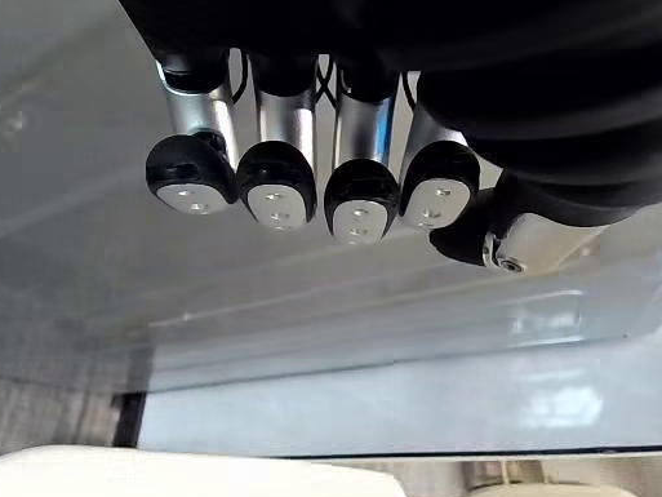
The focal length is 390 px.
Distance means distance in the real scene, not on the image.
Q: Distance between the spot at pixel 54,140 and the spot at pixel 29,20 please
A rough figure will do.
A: about 0.05 meters
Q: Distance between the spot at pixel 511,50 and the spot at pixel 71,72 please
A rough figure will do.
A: about 0.14 meters
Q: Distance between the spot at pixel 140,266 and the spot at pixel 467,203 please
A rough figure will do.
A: about 0.23 meters
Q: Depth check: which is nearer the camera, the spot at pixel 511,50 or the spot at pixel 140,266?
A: the spot at pixel 511,50
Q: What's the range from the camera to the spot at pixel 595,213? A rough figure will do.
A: about 0.07 meters
